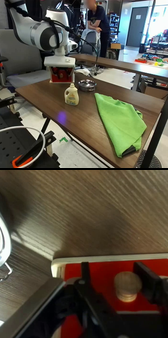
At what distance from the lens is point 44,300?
0.101 m

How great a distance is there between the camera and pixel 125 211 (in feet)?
0.551

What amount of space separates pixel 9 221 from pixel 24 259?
5.4 centimetres

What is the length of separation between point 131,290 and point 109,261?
0.192 feet

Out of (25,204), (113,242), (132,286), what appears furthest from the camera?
(113,242)

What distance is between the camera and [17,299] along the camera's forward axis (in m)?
0.256

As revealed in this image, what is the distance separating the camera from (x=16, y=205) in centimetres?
16.4

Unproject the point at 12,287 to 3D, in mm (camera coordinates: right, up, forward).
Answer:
(-97, -45, 239)

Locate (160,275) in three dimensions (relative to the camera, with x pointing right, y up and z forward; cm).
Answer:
(7.6, -2.1, 17.5)

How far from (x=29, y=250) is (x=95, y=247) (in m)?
0.075

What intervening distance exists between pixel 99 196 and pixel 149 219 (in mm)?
55

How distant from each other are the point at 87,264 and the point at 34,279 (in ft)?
0.341

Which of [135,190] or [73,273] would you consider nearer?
[135,190]

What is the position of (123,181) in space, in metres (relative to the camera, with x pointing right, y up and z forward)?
(0.034, 0.062, 0.150)

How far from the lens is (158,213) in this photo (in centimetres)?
16.9

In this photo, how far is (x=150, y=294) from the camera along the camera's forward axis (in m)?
0.133

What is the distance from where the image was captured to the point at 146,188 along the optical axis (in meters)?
0.154

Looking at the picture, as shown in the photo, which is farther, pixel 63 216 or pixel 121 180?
pixel 63 216

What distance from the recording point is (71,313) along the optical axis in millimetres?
121

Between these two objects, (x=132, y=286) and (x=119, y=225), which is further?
(x=119, y=225)

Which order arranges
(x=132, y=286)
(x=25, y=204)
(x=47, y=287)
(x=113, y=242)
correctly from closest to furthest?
(x=47, y=287), (x=132, y=286), (x=25, y=204), (x=113, y=242)

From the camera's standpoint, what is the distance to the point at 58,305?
0.113 m

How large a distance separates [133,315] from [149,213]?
0.363ft
